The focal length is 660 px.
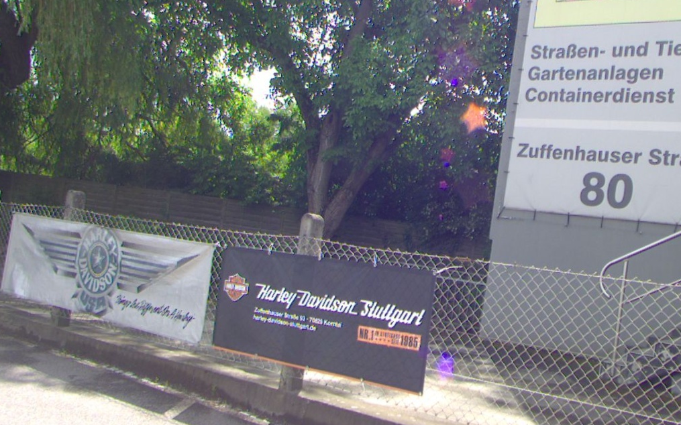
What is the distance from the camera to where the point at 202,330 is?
5509mm

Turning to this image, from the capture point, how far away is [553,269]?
9037mm

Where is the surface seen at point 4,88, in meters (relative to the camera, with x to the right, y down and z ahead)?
(-9.10, -3.24, 19.99)

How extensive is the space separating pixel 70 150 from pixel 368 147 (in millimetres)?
10040

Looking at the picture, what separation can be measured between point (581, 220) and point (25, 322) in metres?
6.79

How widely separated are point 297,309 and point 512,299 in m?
5.32

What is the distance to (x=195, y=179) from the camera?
22.2 m

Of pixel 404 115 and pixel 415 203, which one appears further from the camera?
pixel 415 203

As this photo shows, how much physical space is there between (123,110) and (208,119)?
6466 millimetres

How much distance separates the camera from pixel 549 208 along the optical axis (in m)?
9.19

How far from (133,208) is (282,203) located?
5108 millimetres

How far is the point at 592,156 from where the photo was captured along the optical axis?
29.2 feet

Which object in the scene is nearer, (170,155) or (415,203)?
(415,203)

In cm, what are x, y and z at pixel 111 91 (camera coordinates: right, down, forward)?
(-565, -289, 1781)

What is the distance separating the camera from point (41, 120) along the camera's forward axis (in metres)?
22.2

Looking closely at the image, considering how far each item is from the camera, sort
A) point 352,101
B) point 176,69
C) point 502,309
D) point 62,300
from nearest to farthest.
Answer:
point 62,300
point 502,309
point 352,101
point 176,69

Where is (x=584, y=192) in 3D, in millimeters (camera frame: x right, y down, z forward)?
(3409, -278, 8912)

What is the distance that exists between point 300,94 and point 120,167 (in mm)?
7523

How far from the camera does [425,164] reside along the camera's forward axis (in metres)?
17.9

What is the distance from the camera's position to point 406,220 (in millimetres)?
19268

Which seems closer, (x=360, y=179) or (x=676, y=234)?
(x=676, y=234)

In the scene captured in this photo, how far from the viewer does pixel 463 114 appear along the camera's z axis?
13185mm

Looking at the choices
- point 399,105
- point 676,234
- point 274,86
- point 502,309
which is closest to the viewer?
point 676,234
